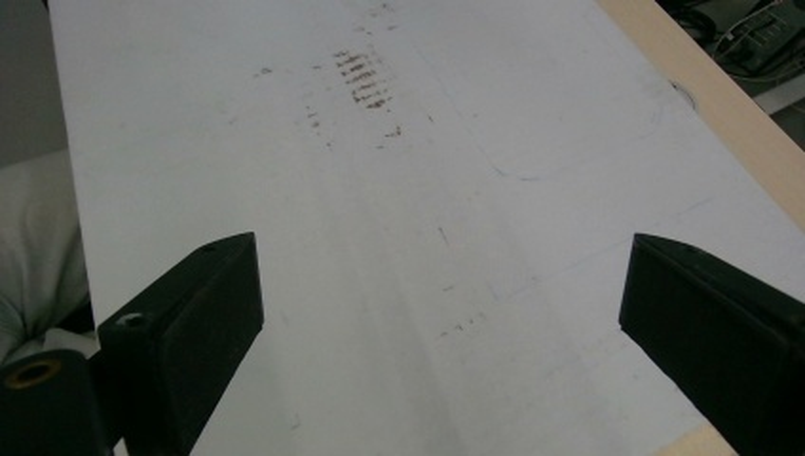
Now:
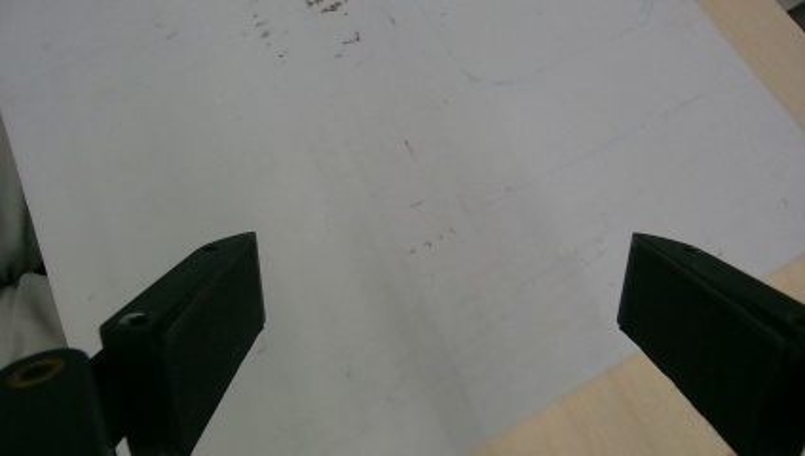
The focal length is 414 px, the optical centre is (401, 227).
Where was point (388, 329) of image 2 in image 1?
[419, 411]
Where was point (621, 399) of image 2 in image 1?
out of view
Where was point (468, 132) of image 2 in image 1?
[497, 222]
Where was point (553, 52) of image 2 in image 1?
[574, 153]
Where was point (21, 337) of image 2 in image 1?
hidden
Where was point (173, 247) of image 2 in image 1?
hidden
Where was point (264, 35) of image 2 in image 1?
[315, 125]
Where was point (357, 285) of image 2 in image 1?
[391, 365]
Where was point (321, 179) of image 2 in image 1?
[361, 260]
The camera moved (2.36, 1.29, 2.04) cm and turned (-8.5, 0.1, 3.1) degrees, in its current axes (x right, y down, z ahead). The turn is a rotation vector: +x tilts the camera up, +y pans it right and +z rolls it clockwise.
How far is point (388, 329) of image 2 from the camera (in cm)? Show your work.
Same point in image 1: (419, 411)
Lens distortion: small
Corrected for the turn = (419, 411) rotated by (8.5, -0.1, -3.1) degrees = (425, 340)
Disparity in x = 425 − 388 = 37 px
Pixels from centre = 425 − 401 = 24 px
Depth = (focal length × move right − pixels from centre × move ahead) ÷ disparity = (414 × 2.36 − 24 × 2.04) ÷ 37 = (977.04 − 48.96) ÷ 37 = 928.08 ÷ 37 = 25.1 cm
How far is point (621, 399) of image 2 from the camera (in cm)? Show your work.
Same point in image 1: out of view, so can't triangulate
Depth ≈ 24.2 cm
